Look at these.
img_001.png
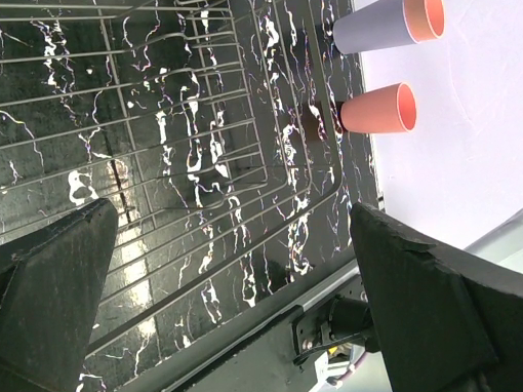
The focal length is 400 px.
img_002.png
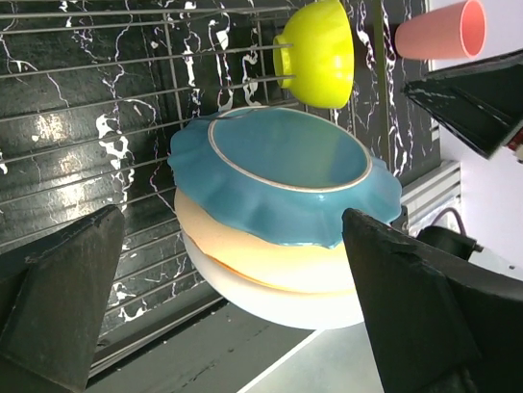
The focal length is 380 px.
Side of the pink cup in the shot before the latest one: right.
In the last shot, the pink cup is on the right.
